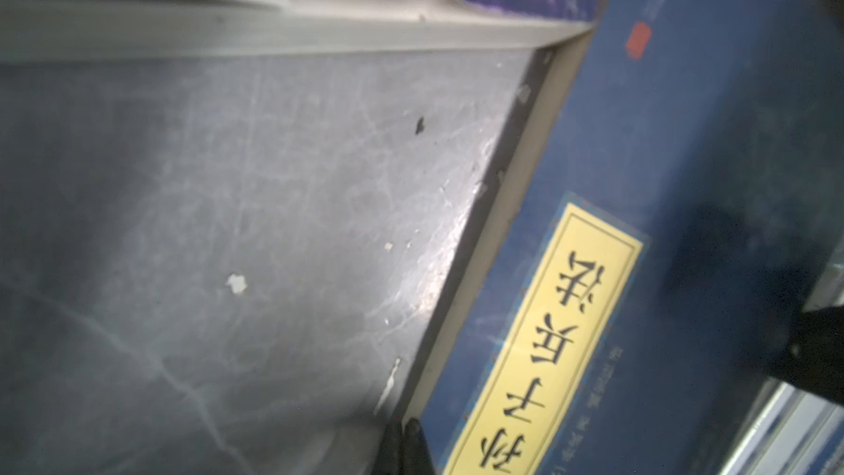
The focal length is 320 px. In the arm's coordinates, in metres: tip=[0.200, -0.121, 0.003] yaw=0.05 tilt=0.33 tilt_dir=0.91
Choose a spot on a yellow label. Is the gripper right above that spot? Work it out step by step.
Yellow label: at (590, 257)
Going straight down, the gripper lands at: (402, 440)
Gap right in the image ≈ 0.049 m
Gap up in the image ≈ 0.052 m
Image right, in the arm's axes = (cos(yaw), sin(yaw)) = (cos(0.05), sin(0.05)) = (0.999, 0.050)
Image up, in the arm's axes = (-sin(yaw), cos(yaw)) = (-0.050, 0.999)
Move = gap right × image right + gap up × image up = 0.049 × (0.999, 0.050) + 0.052 × (-0.050, 0.999) = (0.046, 0.054) m
Goal = tip + move = (0.200, -0.121) + (0.046, 0.054) = (0.246, -0.067) m
Distance to move = √(0.046² + 0.054²) = 0.071 m
Lined up (within 0.02 m)? 0.071 ≥ 0.02, so no
